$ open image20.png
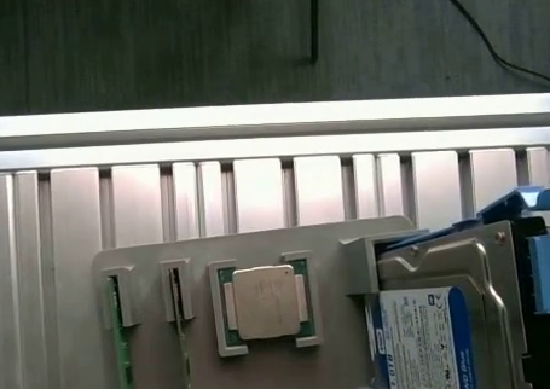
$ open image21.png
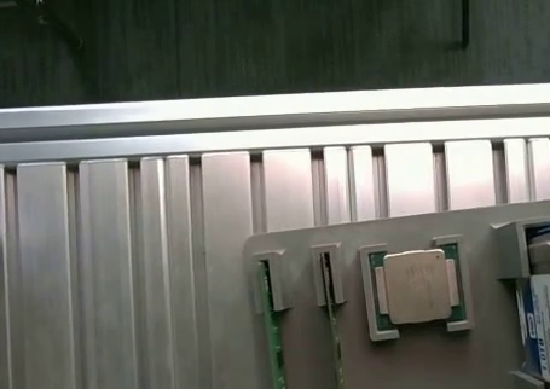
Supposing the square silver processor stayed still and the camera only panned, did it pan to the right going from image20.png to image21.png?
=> no
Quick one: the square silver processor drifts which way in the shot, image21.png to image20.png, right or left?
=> left
